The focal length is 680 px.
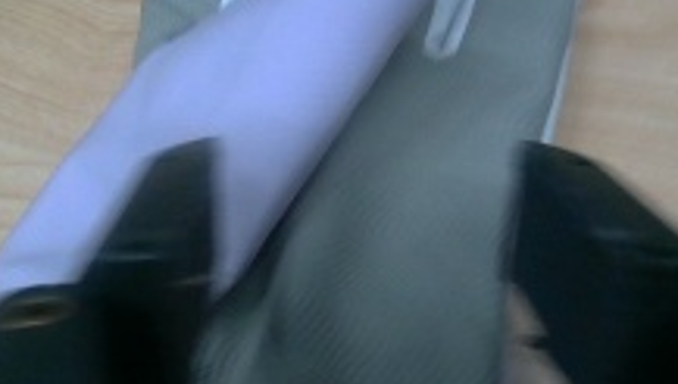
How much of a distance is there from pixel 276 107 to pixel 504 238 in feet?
0.160

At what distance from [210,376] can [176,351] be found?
41 mm

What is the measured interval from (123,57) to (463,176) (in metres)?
0.117

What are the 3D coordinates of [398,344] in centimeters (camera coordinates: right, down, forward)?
(1.0, 2.6, 11.7)

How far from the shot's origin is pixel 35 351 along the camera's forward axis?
60 mm

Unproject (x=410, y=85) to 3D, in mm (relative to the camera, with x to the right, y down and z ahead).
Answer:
(16, -24, 152)

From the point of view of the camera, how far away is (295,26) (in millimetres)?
127

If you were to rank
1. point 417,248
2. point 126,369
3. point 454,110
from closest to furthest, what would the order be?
point 126,369 → point 417,248 → point 454,110

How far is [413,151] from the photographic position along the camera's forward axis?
13.9 centimetres

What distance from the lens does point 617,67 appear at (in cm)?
18.2

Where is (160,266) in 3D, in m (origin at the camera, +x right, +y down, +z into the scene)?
(-0.018, 0.008, 0.070)

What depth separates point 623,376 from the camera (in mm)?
75

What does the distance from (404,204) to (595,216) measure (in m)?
0.055

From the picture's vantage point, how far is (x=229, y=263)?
118 millimetres

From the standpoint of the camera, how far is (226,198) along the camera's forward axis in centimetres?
11.8

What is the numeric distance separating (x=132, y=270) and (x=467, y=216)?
77 mm

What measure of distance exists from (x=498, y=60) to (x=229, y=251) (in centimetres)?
7.9

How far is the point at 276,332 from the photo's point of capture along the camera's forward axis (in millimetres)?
117

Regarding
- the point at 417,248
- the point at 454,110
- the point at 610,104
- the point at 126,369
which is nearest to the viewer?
the point at 126,369

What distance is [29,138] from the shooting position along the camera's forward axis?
7.30 inches

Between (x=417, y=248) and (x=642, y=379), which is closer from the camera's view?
(x=642, y=379)

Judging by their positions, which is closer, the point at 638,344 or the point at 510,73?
the point at 638,344
